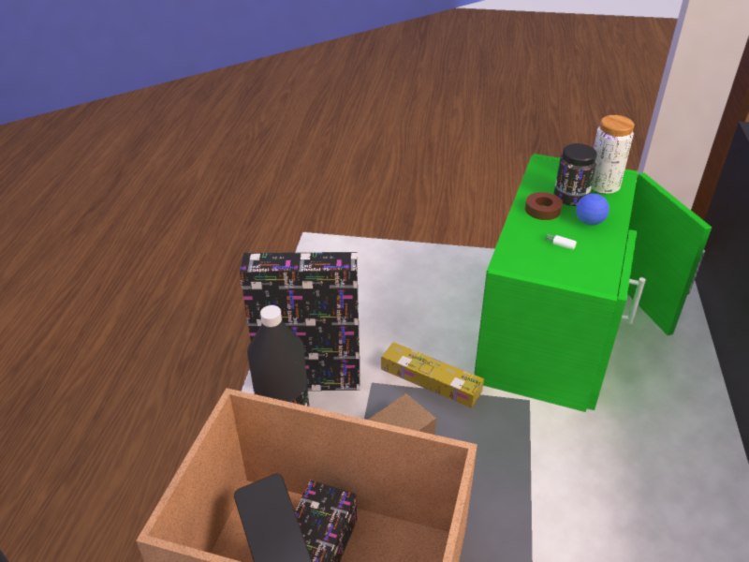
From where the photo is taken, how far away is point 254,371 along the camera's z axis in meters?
1.116

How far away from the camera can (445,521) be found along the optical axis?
1123 millimetres

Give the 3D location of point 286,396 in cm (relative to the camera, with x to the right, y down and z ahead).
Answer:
(-13.8, 18.2, 113.9)

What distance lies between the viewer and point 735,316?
53.47 inches

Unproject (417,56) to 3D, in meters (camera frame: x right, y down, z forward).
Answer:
(0.256, -1.350, 4.346)

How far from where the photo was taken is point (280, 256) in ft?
3.978

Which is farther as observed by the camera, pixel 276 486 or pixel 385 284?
pixel 385 284

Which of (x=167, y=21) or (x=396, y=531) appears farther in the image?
(x=167, y=21)

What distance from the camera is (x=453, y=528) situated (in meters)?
0.902

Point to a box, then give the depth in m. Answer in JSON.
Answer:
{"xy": [310, 309], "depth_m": 1.236}

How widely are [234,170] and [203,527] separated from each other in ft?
8.141

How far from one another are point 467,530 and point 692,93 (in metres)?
1.732

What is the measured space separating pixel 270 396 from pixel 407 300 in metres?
0.512

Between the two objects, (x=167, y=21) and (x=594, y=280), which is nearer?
(x=594, y=280)

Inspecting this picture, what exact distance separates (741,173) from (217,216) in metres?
2.162

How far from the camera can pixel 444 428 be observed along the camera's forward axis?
129.9cm

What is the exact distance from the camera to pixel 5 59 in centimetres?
355.7

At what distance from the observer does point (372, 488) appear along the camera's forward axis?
1.123 metres
